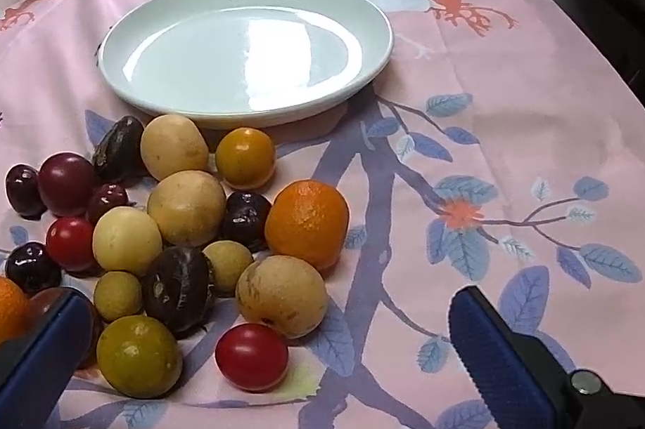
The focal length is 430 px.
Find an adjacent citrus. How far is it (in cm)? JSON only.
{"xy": [306, 225], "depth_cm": 20.6}
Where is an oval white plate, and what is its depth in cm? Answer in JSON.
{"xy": [263, 48], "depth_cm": 38.3}
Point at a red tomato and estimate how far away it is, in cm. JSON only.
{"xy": [251, 355], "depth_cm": 17.0}
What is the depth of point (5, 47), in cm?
44.9
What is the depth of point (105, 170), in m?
0.261
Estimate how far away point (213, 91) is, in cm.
34.1
